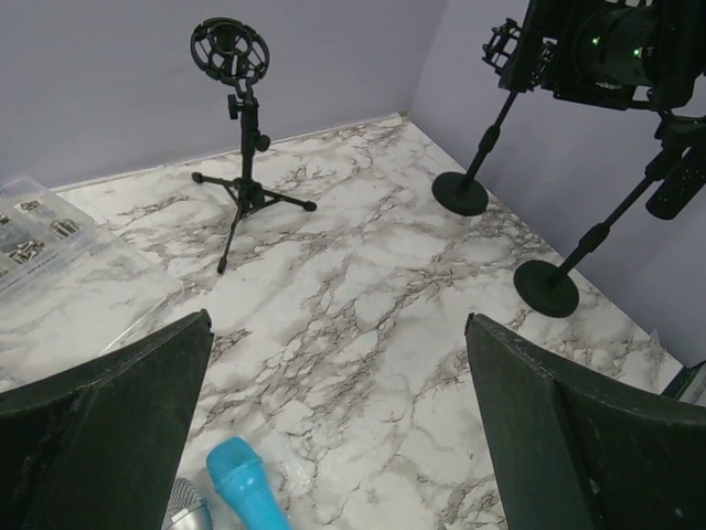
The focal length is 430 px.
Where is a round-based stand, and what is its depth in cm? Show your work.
Pixel: (557, 300)
Opposite edges: (521, 266), (572, 312)
Apparent span = sqrt((572 - 521)^2 + (312 - 266)^2) = 69 px
Real span ≈ 10.6 cm
Distance from the camera = focal length * real span / apparent span = 430 * 10.6 / 69 = 66.1 cm
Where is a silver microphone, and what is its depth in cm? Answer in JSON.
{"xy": [188, 510], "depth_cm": 36.5}
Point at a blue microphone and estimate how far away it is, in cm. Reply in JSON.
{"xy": [236, 469], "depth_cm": 39.2}
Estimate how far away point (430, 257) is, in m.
0.698
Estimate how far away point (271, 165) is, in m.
0.750
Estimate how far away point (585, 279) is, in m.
0.757
